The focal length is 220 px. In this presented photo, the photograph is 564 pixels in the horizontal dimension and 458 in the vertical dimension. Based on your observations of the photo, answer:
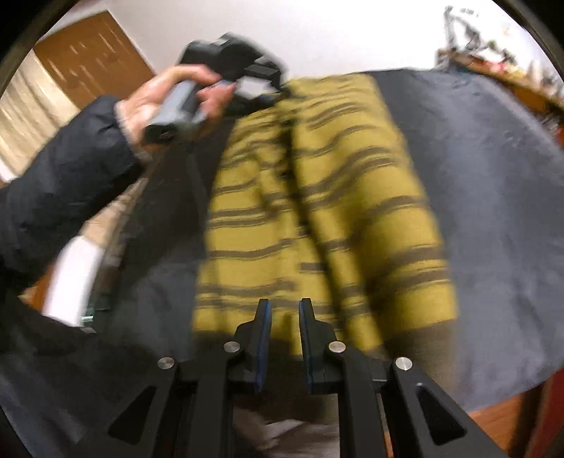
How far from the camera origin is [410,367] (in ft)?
0.181

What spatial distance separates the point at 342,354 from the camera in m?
0.067

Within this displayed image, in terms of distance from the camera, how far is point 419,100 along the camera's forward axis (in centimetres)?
27.6

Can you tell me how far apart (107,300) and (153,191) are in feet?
0.856

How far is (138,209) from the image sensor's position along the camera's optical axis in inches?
16.55

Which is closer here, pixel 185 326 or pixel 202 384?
pixel 202 384

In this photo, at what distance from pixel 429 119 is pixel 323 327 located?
33.9 cm

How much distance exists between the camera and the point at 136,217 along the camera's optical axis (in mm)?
404

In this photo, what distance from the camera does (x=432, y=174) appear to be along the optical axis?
0.200 metres

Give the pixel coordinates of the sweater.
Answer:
(317, 218)

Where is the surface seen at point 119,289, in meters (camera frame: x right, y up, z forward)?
(-0.293, -0.101, 0.298)

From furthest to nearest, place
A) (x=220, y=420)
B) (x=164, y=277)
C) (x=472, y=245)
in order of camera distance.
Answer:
(x=164, y=277) > (x=472, y=245) > (x=220, y=420)

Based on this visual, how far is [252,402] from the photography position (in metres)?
0.136

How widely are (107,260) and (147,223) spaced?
156 mm

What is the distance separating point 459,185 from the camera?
182 mm

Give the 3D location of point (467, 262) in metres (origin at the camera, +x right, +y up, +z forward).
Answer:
(0.166, -0.026, 0.141)

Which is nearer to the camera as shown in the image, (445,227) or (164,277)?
(445,227)

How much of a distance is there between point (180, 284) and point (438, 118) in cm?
44.9
